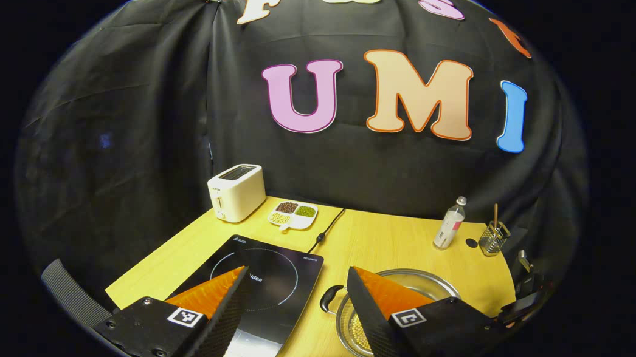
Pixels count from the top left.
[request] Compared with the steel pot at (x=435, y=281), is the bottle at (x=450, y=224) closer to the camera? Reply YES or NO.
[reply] NO.
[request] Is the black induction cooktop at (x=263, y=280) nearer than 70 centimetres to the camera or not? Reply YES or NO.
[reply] YES.
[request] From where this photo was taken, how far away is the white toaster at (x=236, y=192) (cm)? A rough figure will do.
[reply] 52 centimetres.
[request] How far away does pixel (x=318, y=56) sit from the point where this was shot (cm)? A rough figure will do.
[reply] 49 centimetres.
